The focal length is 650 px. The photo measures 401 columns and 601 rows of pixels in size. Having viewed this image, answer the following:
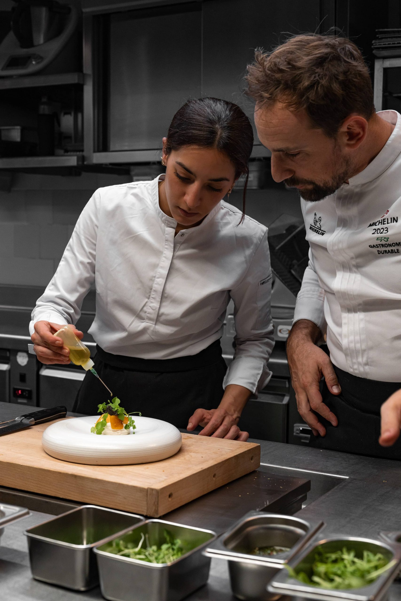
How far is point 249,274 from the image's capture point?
1821mm

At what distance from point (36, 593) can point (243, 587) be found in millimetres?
270

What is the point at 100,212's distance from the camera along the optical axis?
1.80 meters

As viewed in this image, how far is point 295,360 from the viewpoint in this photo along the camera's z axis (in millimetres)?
1604

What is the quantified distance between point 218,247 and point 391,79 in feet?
4.98

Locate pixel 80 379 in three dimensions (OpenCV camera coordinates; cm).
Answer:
(-53, 35, 288)

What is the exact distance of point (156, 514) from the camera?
1.06 meters

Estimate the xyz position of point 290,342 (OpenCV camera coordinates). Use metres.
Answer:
(0.23, 0.11, 1.66)

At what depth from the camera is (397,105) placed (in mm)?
2807

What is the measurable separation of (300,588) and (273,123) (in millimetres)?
910

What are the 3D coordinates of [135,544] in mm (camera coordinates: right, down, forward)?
(-89, 335, 892)

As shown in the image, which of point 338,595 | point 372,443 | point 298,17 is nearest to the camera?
point 338,595

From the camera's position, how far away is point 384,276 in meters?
1.38

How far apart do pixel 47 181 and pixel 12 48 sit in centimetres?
75

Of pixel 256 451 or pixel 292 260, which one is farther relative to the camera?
pixel 292 260

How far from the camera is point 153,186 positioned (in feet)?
5.92

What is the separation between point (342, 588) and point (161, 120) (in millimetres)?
2744

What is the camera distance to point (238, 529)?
864mm

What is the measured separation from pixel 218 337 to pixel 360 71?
2.70 ft

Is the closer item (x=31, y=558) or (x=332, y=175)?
(x=31, y=558)

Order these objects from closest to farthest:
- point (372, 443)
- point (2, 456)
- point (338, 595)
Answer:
point (338, 595)
point (2, 456)
point (372, 443)

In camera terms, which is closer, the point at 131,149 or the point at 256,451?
the point at 256,451

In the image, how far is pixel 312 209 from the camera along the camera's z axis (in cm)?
160
